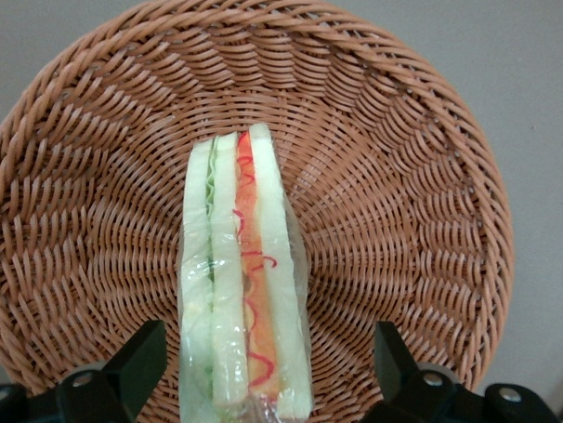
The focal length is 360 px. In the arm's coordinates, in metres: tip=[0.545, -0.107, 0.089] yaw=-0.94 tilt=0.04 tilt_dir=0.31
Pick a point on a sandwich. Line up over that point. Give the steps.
Sandwich: at (243, 282)
Where the gripper would land: (273, 327)
Error right in the picture: about -0.011 m
Error up in the picture: about 0.026 m
Picture right, in the arm's axes = (cos(yaw), sin(yaw)) = (cos(-0.94), sin(-0.94)) = (0.590, -0.808)
Picture up, in the arm's axes = (-sin(yaw), cos(yaw)) = (0.808, 0.590)
Move = error right * picture right + error up * picture up = -0.011 * (0.590, -0.808) + 0.026 * (0.808, 0.590) = (0.015, 0.024) m
Goal = tip + move = (0.545, -0.107) + (0.015, 0.024) = (0.560, -0.083) m
Length of the move = sqrt(0.015^2 + 0.024^2) = 0.028 m
Lined up before moving (within 0.02 m)? 0.028 >= 0.02, so no
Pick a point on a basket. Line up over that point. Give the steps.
Basket: at (399, 170)
Where the gripper would land: (273, 327)
Error right in the picture: about 0.077 m
Error up in the picture: about 0.069 m
Picture right, in the arm's axes = (cos(yaw), sin(yaw)) = (cos(-0.94), sin(-0.94)) = (0.590, -0.808)
Picture up, in the arm's axes = (-sin(yaw), cos(yaw)) = (0.808, 0.590)
Move = error right * picture right + error up * picture up = 0.077 * (0.590, -0.808) + 0.069 * (0.808, 0.590) = (0.101, -0.022) m
Goal = tip + move = (0.545, -0.107) + (0.101, -0.022) = (0.646, -0.129) m
Length of the move = sqrt(0.101^2 + (-0.022)^2) = 0.103 m
Lined up before moving (within 0.02 m)? 0.103 >= 0.02, so no
